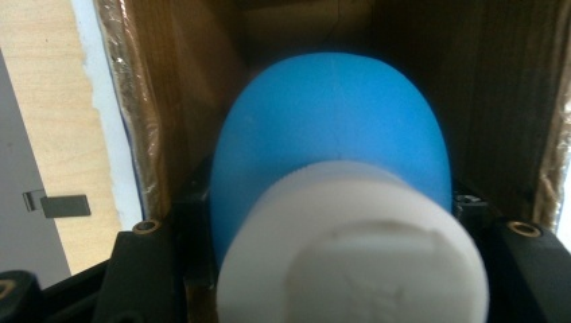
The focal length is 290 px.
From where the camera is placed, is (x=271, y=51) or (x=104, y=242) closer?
(x=271, y=51)

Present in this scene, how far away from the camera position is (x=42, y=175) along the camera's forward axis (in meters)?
0.257

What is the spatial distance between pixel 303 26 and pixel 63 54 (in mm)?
191

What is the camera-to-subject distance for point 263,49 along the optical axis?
210mm

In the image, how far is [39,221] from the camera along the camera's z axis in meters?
0.277

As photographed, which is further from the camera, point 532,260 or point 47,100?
point 47,100

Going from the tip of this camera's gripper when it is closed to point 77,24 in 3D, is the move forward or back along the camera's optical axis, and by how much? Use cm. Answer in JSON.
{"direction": "forward", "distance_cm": 11.1}

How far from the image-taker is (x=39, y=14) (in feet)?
0.731

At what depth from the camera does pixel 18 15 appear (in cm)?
22.3

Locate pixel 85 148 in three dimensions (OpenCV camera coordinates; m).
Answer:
(-0.171, -0.011, 0.250)

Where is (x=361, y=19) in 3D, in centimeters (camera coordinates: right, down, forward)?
(5.5, -10.0, 20.4)

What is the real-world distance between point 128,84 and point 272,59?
0.162m

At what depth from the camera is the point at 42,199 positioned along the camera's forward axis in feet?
0.863

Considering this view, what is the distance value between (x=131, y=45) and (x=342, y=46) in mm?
177

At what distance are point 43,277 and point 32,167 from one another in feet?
0.381

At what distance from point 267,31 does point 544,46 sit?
0.172m

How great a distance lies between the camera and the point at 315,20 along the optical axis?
0.674ft

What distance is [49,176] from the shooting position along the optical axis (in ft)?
0.844

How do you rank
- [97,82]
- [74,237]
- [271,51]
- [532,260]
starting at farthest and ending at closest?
1. [74,237]
2. [97,82]
3. [271,51]
4. [532,260]

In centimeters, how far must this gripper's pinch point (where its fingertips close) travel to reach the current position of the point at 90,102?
22.0

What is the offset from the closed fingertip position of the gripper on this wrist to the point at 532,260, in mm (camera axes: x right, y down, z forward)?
(38, 13, -56)

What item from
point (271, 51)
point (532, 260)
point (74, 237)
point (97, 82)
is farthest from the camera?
point (74, 237)

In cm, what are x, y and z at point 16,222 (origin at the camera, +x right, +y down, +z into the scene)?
(-25.9, 6.0, 28.0)

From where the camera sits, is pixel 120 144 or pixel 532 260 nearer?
pixel 532 260

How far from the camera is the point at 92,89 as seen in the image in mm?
236

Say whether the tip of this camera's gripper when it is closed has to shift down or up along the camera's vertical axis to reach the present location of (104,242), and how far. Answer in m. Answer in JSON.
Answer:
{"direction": "down", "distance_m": 0.071}

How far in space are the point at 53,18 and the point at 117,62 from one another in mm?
234
